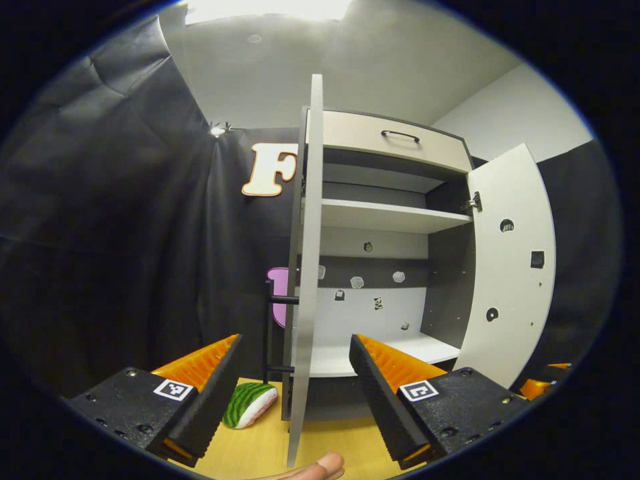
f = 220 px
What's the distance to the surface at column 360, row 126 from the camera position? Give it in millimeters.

Close to 484 millimeters.

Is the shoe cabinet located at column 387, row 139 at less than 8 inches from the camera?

No

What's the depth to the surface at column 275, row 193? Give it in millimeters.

The depth is 838 millimeters.

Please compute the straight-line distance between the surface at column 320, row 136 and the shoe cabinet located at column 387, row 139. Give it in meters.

approx 0.373 meters

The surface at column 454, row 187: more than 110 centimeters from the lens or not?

No

